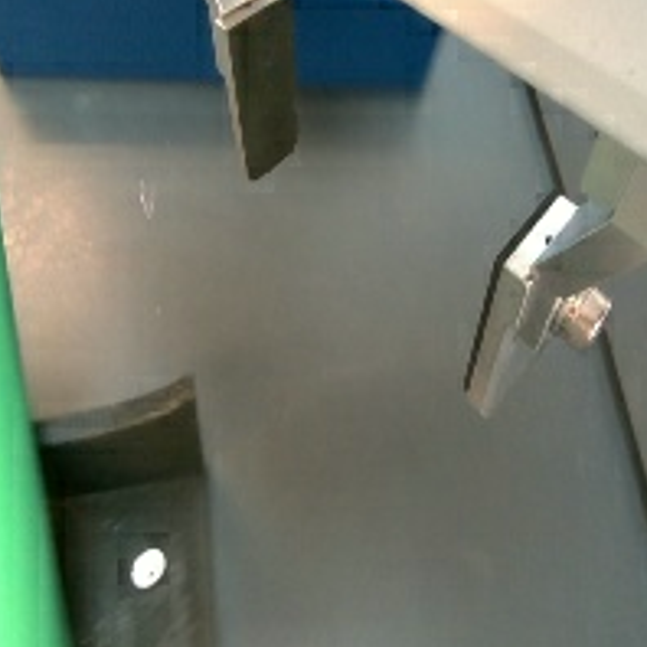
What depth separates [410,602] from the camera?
0.21m

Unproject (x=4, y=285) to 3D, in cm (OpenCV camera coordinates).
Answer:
(-8.2, -0.7, 13.4)

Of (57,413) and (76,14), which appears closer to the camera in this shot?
(57,413)

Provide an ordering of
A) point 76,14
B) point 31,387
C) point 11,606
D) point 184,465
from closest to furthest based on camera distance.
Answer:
point 11,606 → point 184,465 → point 31,387 → point 76,14

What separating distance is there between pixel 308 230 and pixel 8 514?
0.547 ft

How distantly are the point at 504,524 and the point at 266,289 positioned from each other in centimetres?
13.9

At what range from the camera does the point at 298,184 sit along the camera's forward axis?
0.27 meters

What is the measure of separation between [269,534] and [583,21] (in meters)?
0.18

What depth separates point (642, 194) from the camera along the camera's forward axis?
0.270 ft

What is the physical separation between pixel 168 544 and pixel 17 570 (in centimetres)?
6.6

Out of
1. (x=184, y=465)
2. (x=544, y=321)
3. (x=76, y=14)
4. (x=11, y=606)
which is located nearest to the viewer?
(x=544, y=321)

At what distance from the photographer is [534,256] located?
10.4cm

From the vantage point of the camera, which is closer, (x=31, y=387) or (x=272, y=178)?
(x=31, y=387)

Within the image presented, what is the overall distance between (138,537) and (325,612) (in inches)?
3.02

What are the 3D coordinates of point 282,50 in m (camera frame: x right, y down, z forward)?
(-0.011, -0.056, 0.142)

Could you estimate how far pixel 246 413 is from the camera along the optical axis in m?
0.23

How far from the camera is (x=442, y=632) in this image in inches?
8.19

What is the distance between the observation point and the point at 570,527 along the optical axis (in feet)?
0.76

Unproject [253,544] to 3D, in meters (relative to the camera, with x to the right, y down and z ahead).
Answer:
(-0.029, 0.068, 0.208)

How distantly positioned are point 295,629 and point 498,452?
11.2 cm

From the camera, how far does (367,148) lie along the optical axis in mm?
287

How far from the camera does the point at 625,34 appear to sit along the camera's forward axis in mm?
62

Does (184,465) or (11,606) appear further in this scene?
(184,465)
